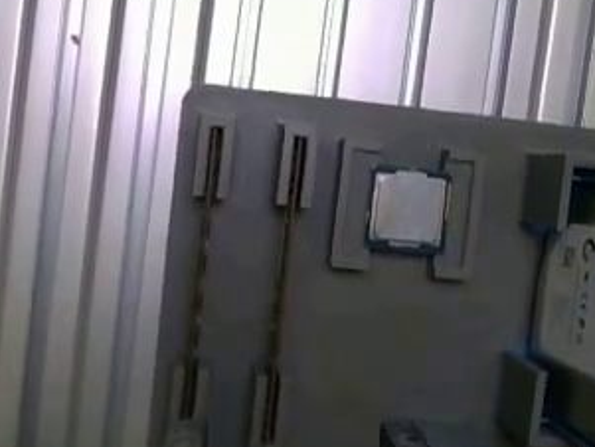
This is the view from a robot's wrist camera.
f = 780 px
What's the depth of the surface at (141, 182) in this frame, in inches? Roughly 13.9in.
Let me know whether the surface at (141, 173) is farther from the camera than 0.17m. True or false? True.
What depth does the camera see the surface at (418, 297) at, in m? Roughly 0.365m.
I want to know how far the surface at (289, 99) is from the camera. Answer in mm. Roughly 351mm.
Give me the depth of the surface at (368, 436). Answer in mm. Roughly 368mm.
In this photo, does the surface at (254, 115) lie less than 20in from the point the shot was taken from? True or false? True.
